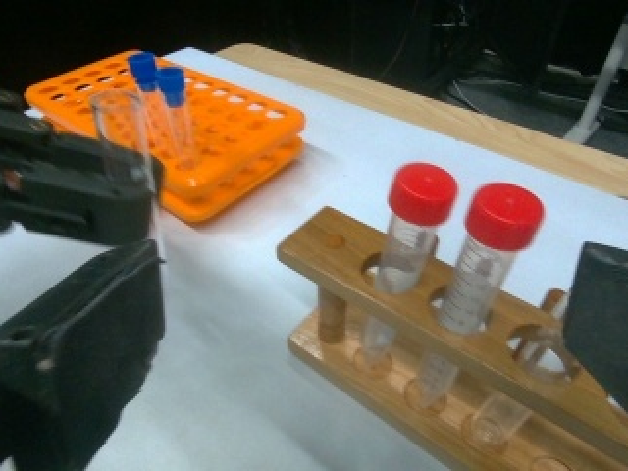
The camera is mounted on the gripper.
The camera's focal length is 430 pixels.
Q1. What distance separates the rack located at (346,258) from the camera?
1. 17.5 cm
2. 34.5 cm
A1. 1. 17.5 cm

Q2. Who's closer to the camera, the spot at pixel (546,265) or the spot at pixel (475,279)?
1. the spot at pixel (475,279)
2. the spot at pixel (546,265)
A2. 1. the spot at pixel (475,279)

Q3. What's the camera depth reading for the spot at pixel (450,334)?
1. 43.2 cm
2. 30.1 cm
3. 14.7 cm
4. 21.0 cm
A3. 3. 14.7 cm

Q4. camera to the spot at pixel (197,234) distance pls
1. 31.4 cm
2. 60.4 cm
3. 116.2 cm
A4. 1. 31.4 cm

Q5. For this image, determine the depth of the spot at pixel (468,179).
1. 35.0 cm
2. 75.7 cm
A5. 1. 35.0 cm

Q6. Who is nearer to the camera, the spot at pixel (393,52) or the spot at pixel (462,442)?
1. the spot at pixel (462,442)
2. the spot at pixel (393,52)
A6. 1. the spot at pixel (462,442)

